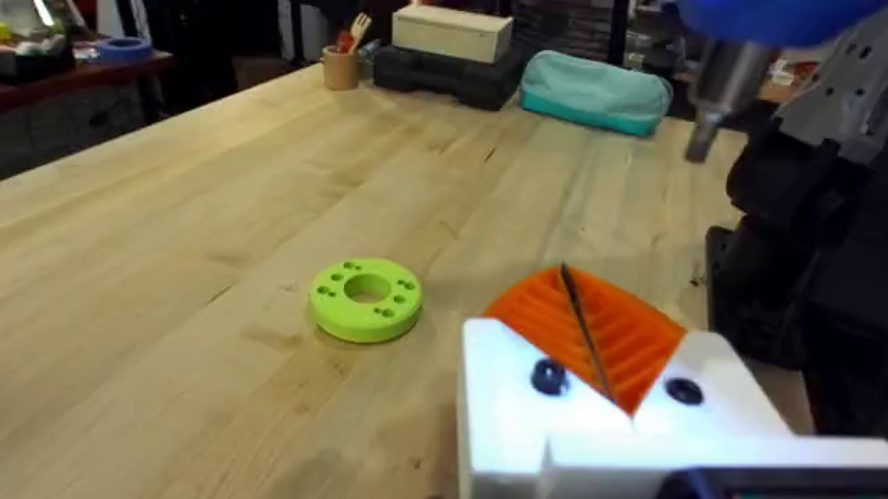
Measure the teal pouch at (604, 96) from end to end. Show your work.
True size ~ 25.9 cm
Edges: (522, 77), (668, 111)
Size in pixels = sqrt((668 - 522)**2 + (111 - 77)**2) = 150 px
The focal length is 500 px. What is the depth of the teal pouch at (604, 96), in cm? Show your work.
Distance = focal length * true size / size in pixels = 500 * 25.9 / 150 = 86.3 cm
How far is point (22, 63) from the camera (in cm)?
118.5
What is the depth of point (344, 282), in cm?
44.3
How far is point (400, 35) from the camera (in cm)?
97.9
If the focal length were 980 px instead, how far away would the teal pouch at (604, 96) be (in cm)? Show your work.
Distance = focal length * true size / size in pixels = 980 * 25.9 / 150 = 169.2 cm
